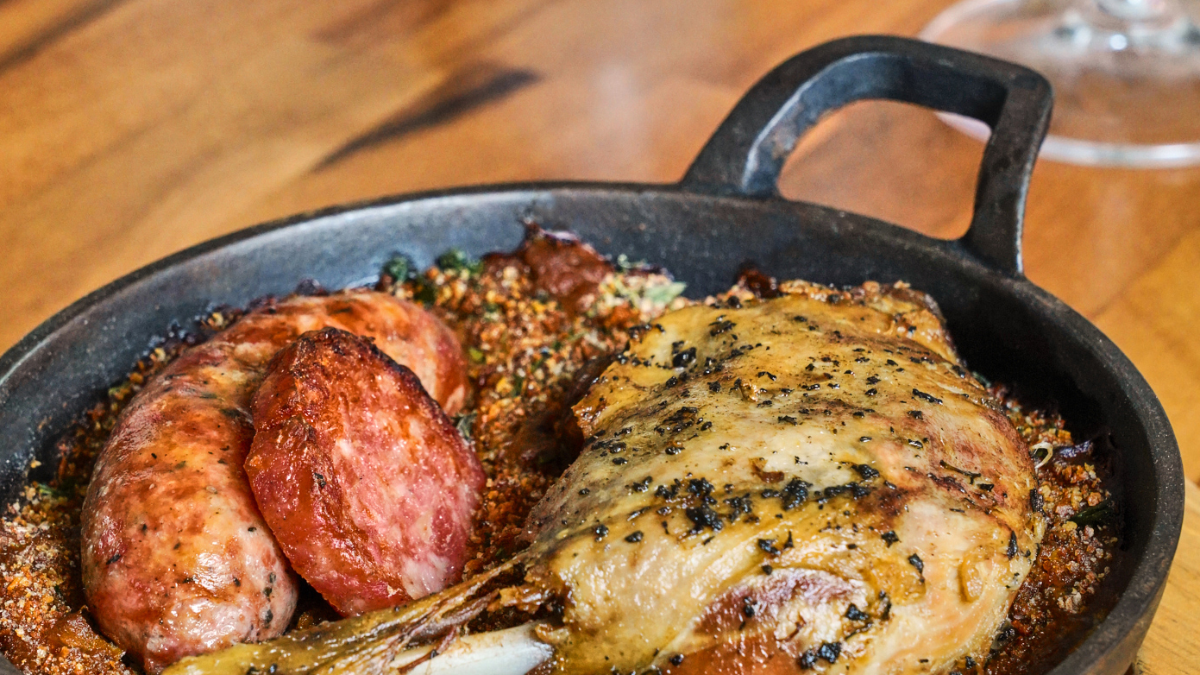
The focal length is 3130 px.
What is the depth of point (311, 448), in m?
0.543
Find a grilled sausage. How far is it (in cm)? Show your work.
Position in the image: (200, 487)
Edges: (103, 631), (362, 293)
Size in the image = sqrt((362 - 103)^2 + (631 - 293)^2) = 426 px
Actual size: about 7.5 cm
Distance = focal length * actual size / size in the image = 3130 * 7.5 / 426 = 55.1 cm
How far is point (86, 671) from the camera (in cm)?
53.8
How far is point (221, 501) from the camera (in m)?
0.545
